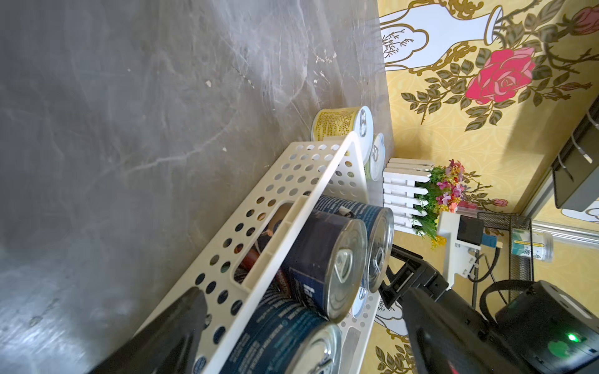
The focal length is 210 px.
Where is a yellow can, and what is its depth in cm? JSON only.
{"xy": [338, 121], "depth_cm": 26.9}
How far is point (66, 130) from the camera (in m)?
0.108
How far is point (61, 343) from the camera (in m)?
0.117
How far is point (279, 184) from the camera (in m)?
0.202
